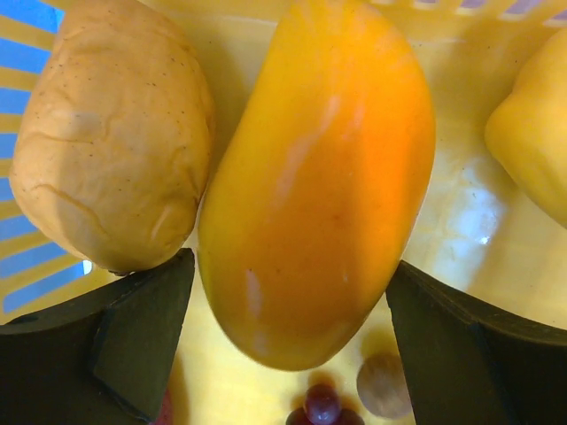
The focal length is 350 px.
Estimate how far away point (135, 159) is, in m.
0.094
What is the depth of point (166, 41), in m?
0.102
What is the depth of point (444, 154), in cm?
13.4
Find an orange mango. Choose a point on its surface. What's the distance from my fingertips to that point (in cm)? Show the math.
Where the fingertips would meet: pixel (287, 258), depth ≈ 14.9 cm
Orange mango: pixel (319, 178), depth ≈ 9.5 cm
Forward = object depth - fingertip depth = 9.5 - 14.9 = -5.4 cm
Right of the fingertips ≈ 0.9 cm
Down from the fingertips ≈ -2.9 cm
Distance = √(forward² + right² + down²) = √((-5.4)² + 0.9² + (-2.9)²) = 6.2 cm
